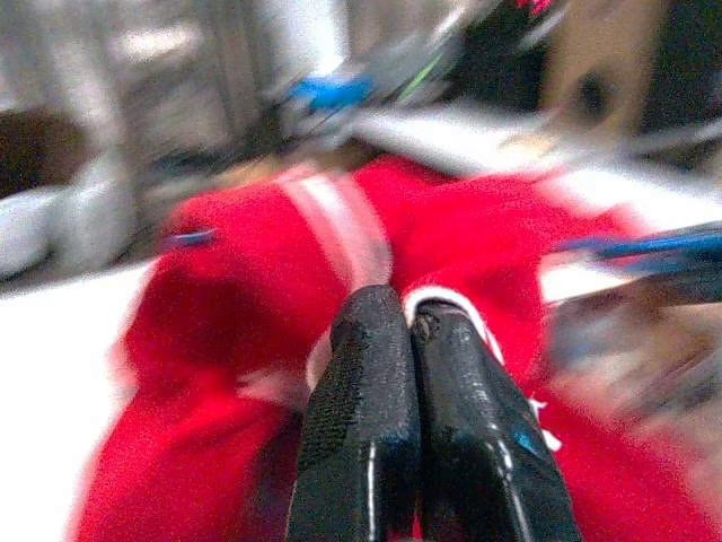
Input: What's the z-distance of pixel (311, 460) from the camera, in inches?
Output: 2.3in
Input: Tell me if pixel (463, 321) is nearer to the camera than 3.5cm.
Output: no
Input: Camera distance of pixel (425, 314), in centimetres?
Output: 8.1cm
